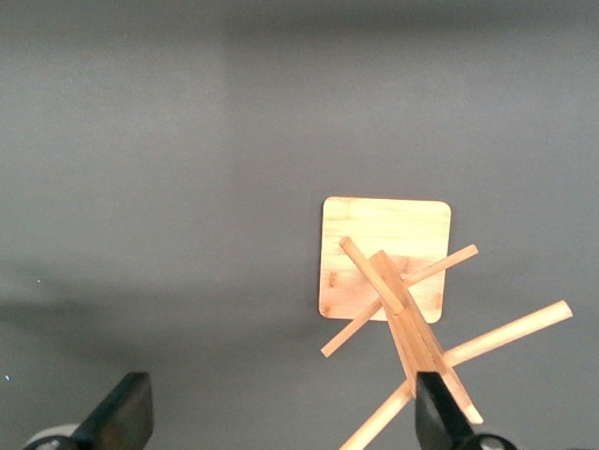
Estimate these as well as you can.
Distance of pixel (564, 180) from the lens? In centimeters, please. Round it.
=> Its depth is about 57 centimeters.
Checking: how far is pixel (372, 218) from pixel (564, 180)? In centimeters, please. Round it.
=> Looks like 25 centimeters.
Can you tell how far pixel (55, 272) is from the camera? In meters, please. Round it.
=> 0.62 meters from the camera.
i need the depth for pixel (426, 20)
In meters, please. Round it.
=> Roughly 0.55 meters.
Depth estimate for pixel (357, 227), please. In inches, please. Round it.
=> 23 inches from the camera.
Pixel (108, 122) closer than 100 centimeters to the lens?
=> Yes.
